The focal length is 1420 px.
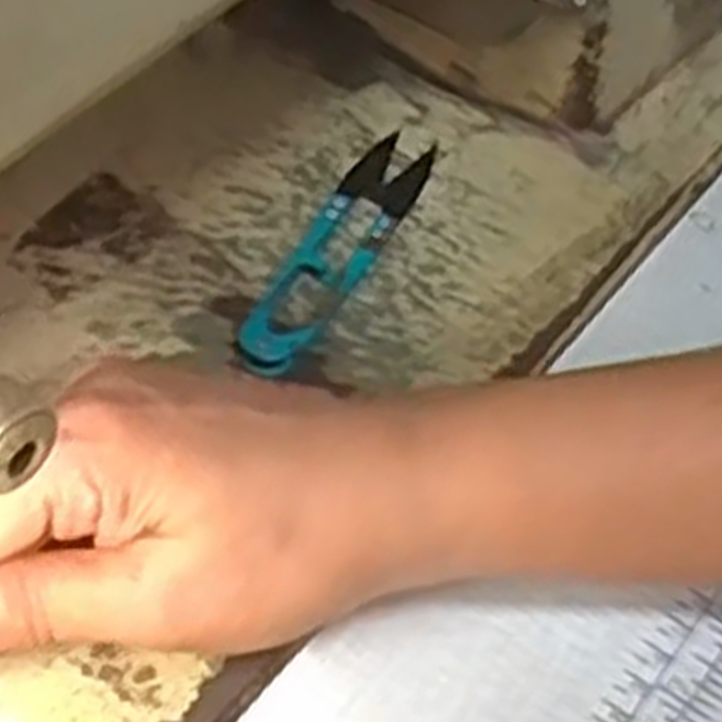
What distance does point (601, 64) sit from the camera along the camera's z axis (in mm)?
440

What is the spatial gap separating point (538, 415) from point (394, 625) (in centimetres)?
6.9

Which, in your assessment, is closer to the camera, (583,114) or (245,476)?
(245,476)

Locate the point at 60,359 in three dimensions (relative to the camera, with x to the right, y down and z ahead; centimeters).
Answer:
(-8.5, -0.1, 40.1)

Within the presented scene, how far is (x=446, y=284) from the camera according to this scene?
1.391ft

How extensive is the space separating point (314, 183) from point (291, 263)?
0.110 feet

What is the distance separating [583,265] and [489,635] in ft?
0.408

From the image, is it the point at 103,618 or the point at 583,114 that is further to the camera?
the point at 583,114

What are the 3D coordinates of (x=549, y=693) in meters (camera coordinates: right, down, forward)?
(0.046, 0.081, 0.351)

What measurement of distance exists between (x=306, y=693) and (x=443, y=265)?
140 mm

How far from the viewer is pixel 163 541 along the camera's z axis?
12.28 inches

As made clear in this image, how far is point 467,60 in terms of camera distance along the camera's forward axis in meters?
0.461

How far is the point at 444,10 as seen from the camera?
1.442 ft

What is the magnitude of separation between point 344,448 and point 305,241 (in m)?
0.118

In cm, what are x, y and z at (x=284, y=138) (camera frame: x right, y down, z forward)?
(-2.5, -7.1, 45.5)

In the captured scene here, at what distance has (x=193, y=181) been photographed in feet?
1.446

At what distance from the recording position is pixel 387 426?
33.4 cm

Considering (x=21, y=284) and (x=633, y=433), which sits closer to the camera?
(x=633, y=433)

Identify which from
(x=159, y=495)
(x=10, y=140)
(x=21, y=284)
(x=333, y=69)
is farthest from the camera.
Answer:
(x=333, y=69)

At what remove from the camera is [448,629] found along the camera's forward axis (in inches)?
14.15

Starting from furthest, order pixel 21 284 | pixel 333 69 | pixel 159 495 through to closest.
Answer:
1. pixel 333 69
2. pixel 21 284
3. pixel 159 495

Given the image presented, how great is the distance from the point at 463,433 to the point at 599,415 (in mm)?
32

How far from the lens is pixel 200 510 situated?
0.311 meters
